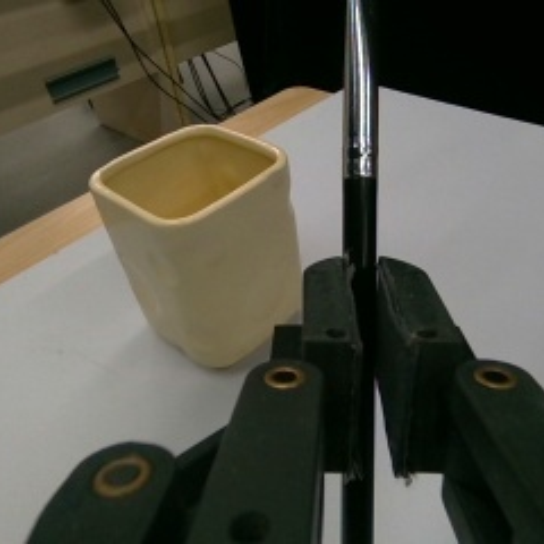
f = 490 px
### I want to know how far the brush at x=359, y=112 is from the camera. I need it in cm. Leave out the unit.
9

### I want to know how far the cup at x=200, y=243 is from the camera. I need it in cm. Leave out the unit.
22

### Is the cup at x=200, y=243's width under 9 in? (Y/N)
Y

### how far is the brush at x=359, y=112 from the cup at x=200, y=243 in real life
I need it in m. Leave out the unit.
0.15

